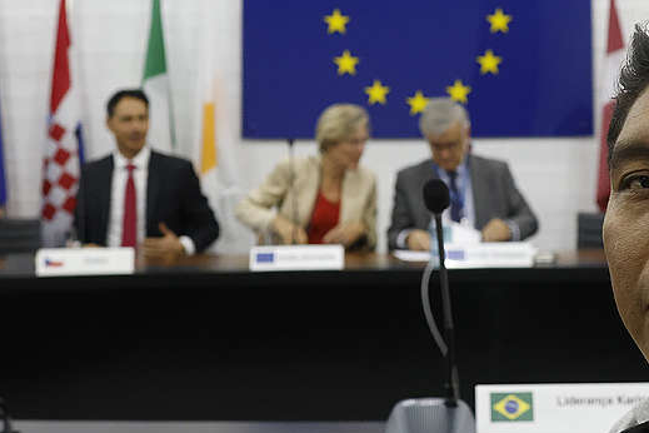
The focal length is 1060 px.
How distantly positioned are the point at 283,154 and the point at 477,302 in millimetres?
2686

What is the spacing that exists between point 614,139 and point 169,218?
4.23m

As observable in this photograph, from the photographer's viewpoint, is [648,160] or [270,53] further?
[270,53]

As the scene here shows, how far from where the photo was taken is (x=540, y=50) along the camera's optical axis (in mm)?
5804

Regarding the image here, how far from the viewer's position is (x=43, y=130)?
629 cm

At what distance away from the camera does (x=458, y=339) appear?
3543 millimetres

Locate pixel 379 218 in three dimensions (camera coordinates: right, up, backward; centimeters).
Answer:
(33, -1, -628)

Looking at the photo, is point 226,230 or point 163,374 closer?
point 163,374

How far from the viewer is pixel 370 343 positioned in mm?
3585

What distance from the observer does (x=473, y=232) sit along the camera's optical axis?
389 centimetres

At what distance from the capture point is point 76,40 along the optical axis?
6.23 meters

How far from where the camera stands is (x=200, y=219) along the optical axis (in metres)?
5.02

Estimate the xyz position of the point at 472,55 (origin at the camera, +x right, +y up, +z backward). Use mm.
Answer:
(816, 891, -5815)

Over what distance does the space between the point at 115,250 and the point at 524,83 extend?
2888mm

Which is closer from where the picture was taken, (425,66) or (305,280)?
(305,280)

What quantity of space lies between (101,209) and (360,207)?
117 cm

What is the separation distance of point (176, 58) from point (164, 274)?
2.75 meters

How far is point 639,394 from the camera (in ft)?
5.42

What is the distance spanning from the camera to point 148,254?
4.39 m

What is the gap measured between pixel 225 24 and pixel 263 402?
2995 millimetres

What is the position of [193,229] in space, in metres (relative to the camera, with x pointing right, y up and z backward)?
(-0.60, -0.06, -5.05)

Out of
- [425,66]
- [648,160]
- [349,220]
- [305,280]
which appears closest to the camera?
[648,160]

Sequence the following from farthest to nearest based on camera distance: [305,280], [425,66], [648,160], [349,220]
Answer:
1. [425,66]
2. [349,220]
3. [305,280]
4. [648,160]
